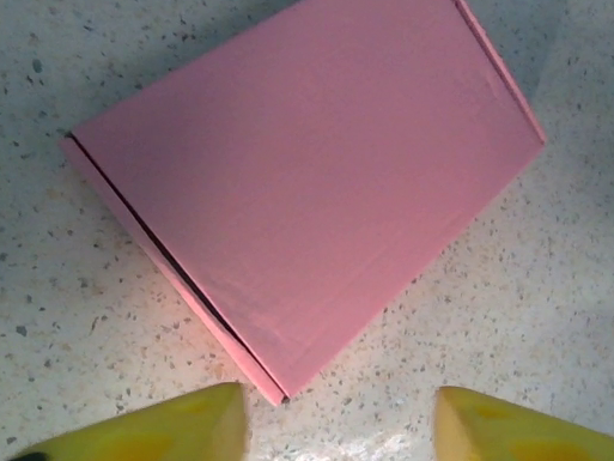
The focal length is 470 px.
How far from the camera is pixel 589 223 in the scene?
0.978 feet

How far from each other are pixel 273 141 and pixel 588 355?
0.795 feet

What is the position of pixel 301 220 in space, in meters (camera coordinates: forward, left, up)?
(0.193, 0.002, 0.004)

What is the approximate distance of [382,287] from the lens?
0.667ft

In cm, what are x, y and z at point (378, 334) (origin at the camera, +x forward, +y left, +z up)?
(23.4, -3.7, -5.3)

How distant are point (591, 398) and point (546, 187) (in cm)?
13.7

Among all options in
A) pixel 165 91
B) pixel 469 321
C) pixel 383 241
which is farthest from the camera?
pixel 469 321

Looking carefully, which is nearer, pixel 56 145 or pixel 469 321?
pixel 56 145

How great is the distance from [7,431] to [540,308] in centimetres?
27.3

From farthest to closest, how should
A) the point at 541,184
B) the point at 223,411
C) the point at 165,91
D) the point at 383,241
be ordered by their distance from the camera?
the point at 541,184 → the point at 383,241 → the point at 165,91 → the point at 223,411

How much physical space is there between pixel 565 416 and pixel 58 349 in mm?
277

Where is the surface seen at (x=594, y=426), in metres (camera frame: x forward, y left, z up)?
(0.278, -0.181, -0.124)

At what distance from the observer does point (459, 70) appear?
0.23 metres

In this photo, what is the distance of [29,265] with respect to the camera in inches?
7.29

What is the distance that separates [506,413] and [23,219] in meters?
0.18

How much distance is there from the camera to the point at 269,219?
18.9cm

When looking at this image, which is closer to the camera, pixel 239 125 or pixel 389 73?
pixel 239 125

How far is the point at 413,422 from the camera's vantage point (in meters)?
0.23

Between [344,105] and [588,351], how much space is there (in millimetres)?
223

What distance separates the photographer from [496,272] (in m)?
0.27

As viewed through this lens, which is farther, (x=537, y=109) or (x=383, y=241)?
(x=537, y=109)

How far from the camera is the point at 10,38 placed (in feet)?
0.63

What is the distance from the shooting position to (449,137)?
8.88 inches
